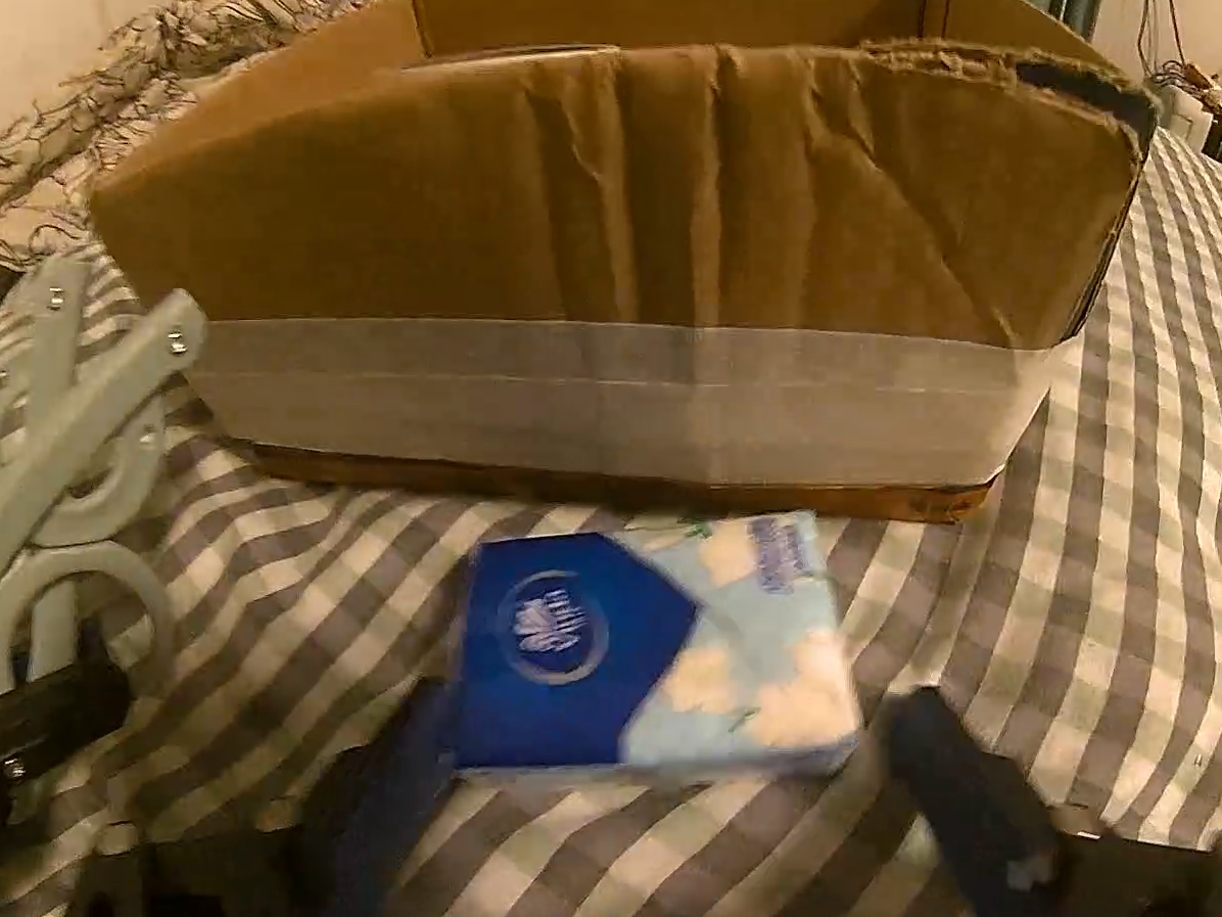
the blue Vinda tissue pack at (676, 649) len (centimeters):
6.9
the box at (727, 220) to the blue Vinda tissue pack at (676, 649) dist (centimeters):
6.9
